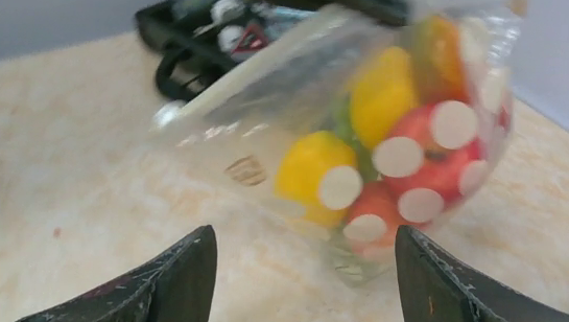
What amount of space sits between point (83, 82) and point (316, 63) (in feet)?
1.53

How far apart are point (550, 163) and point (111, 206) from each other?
51.5 centimetres

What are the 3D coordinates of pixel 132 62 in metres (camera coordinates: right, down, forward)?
(-0.212, -0.138, 0.655)

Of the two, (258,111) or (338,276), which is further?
(338,276)

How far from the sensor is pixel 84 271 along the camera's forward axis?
410 mm

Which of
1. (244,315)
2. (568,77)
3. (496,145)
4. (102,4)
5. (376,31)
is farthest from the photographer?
(102,4)

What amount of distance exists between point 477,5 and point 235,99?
161 mm

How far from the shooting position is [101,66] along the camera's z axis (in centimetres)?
64.3

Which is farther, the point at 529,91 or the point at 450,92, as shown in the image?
the point at 529,91

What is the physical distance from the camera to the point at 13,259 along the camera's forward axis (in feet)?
1.36

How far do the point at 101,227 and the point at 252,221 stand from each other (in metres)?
0.14

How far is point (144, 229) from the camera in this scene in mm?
445

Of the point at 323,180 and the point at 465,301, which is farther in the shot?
the point at 323,180

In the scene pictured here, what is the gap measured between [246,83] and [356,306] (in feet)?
0.81

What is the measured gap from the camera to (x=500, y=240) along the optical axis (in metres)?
0.45

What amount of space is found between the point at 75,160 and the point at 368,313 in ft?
1.15

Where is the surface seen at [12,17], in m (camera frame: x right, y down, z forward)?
(-0.375, -0.198, 0.655)

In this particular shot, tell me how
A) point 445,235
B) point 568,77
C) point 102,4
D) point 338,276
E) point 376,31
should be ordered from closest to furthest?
1. point 376,31
2. point 338,276
3. point 445,235
4. point 568,77
5. point 102,4

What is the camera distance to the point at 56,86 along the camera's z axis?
0.60 m

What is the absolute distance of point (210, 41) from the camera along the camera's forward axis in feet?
2.02

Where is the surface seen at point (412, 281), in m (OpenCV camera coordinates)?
(0.036, 0.034, 0.123)

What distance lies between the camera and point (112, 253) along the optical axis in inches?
16.70

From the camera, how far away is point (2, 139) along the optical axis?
529mm
